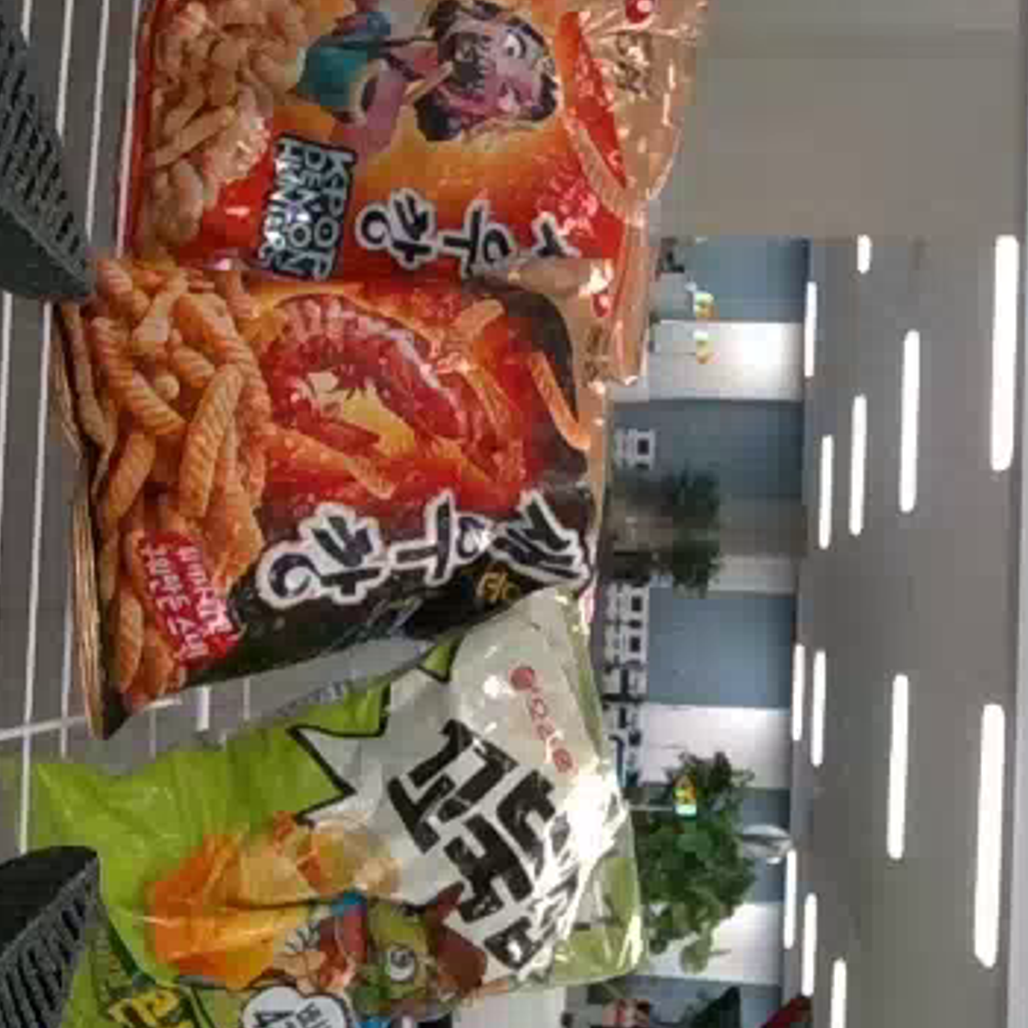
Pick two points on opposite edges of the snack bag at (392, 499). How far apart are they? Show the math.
True size ≈ 18.5 cm
Endpoints: (78, 496), (598, 502)
Apparent size = √((598 - 78)² + (502 - 496)²) = 520 px
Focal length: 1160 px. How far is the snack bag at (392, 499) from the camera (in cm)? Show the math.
Depth = focal length × true size / apparent size = 1160 × 18.5 / 520 = 41.3 cm
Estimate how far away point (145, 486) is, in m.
0.403
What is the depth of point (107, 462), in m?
0.400
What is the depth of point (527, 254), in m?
0.438
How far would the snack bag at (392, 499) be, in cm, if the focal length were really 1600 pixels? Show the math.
Depth = focal length × true size / apparent size = 1600 × 18.5 / 520 = 56.9 cm
